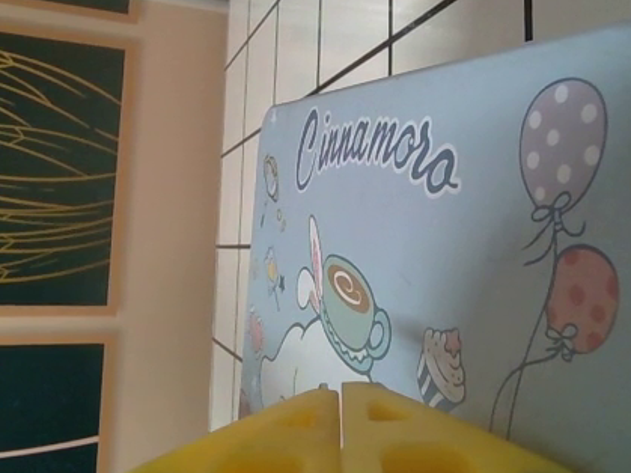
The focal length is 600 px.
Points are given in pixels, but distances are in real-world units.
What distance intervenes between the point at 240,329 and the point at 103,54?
1.262ft

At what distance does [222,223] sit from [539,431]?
57.6 cm

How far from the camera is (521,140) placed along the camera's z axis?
0.083m

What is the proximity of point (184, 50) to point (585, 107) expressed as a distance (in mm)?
721

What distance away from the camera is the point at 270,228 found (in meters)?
0.184

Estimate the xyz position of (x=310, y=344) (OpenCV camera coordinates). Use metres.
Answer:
(-0.001, 0.027, 0.152)

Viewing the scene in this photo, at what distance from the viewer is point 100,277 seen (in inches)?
27.44

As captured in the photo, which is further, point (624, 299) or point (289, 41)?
point (289, 41)

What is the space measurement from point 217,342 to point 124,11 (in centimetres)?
41.2

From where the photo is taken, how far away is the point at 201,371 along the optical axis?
72.8cm

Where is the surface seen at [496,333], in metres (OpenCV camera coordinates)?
(0.026, 0.014, 0.087)

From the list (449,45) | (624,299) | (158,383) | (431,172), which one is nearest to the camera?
(624,299)

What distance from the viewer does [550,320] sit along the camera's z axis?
0.253 feet

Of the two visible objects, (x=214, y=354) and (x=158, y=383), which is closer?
(x=214, y=354)

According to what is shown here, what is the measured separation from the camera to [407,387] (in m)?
0.110

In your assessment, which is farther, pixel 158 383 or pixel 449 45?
pixel 158 383

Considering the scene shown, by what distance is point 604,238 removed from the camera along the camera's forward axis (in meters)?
0.070

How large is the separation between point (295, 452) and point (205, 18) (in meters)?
0.745

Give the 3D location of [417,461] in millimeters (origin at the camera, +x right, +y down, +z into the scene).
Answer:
(12, 27, 72)

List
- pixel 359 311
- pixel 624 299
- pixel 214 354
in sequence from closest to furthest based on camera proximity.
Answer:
pixel 624 299 < pixel 359 311 < pixel 214 354

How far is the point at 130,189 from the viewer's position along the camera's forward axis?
27.91 inches

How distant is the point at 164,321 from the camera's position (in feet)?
2.356
